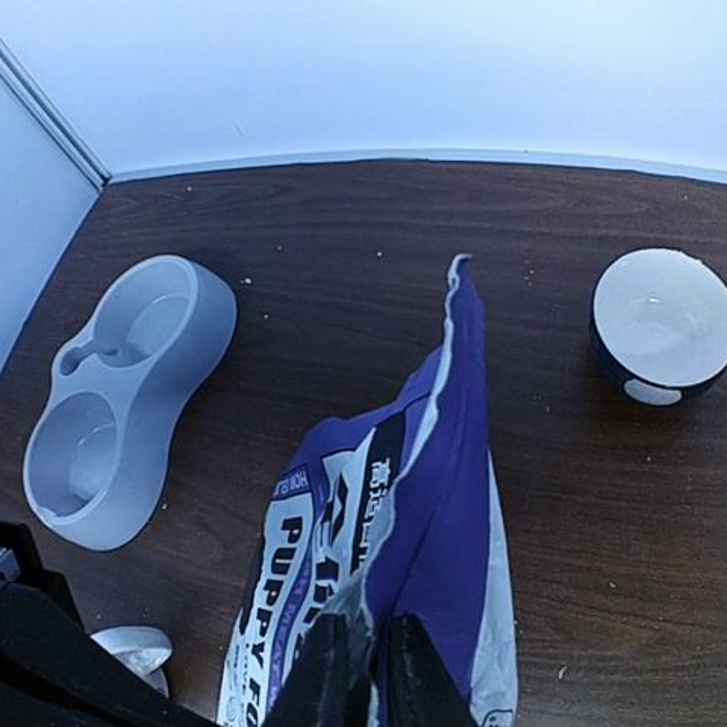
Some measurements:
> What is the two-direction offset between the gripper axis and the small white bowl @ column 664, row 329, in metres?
0.230 m right, then 0.030 m down.
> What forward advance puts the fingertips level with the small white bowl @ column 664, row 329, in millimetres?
264 mm.
